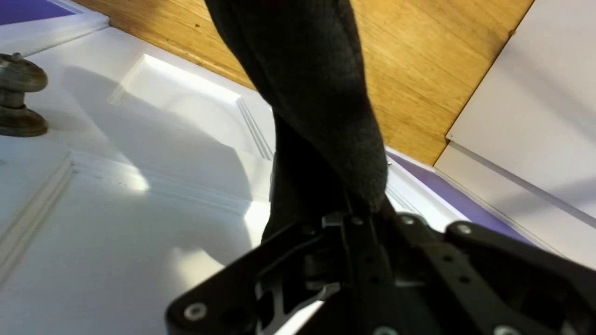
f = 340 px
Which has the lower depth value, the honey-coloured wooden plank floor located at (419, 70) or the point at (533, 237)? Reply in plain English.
The point at (533, 237) is closest.
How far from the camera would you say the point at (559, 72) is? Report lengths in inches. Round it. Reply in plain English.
That's 48 inches.
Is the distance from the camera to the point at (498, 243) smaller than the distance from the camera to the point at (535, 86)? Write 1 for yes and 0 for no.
1
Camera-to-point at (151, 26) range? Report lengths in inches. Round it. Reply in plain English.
Roughly 42 inches.
